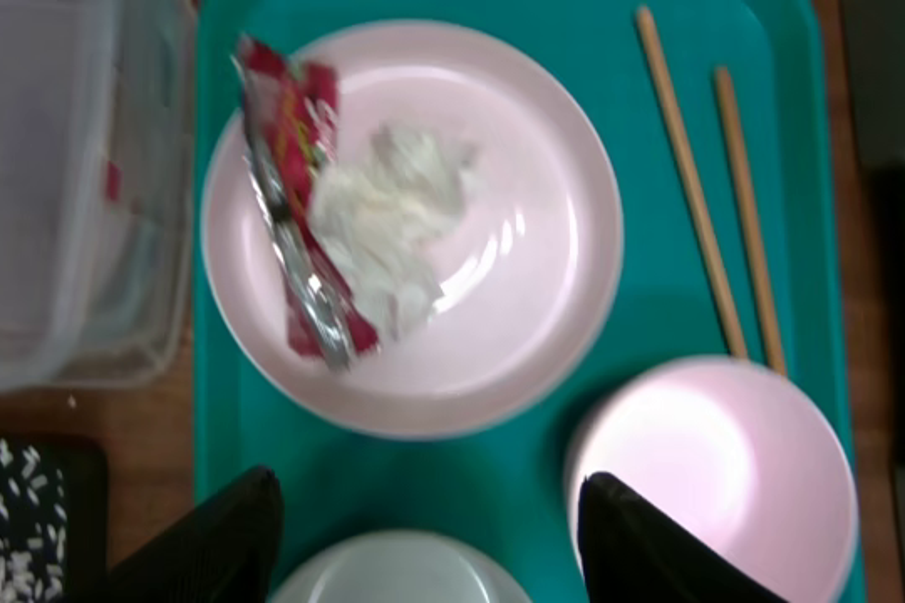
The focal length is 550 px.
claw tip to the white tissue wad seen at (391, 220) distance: 18 cm.
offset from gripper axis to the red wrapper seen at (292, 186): Left: 6 cm / up: 2 cm.
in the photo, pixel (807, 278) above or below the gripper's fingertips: Above.
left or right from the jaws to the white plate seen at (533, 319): Right.
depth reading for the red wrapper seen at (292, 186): 22 cm.
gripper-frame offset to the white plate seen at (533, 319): Right: 5 cm / down: 5 cm / forward: 16 cm.
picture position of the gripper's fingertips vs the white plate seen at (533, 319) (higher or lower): Lower.
